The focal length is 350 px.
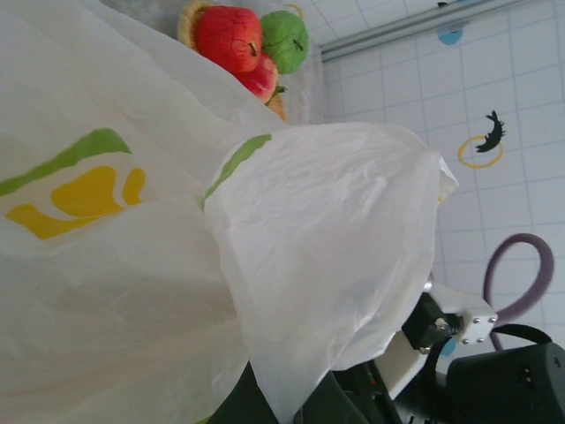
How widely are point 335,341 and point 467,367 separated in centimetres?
16.8

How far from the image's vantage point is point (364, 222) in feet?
0.397

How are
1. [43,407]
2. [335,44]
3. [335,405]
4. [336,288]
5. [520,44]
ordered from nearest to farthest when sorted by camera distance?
[335,405]
[336,288]
[43,407]
[520,44]
[335,44]

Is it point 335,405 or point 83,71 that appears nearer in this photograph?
point 335,405

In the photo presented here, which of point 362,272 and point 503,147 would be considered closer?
point 362,272

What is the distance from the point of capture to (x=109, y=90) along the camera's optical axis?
224mm

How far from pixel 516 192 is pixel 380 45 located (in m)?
0.424

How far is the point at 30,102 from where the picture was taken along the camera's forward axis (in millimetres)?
201

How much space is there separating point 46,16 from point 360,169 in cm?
21.2

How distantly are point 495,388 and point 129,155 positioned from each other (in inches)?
10.29

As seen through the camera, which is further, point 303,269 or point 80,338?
point 80,338

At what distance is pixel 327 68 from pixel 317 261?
822 mm

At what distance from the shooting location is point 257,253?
0.105 m

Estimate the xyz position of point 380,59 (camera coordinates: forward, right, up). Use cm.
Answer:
(78.1, 22.6, 34.9)

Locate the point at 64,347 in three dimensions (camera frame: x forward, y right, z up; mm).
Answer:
(183, -116, -71)

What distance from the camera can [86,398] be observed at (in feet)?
0.603

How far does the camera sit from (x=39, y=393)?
17.3cm

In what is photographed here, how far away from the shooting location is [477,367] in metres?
0.202

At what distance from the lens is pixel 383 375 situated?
0.188 meters

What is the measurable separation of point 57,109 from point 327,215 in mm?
190

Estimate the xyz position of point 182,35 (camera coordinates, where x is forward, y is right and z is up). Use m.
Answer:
(0.313, -0.090, 0.162)

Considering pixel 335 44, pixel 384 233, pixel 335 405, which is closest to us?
pixel 335 405

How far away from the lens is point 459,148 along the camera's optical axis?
71.5 centimetres
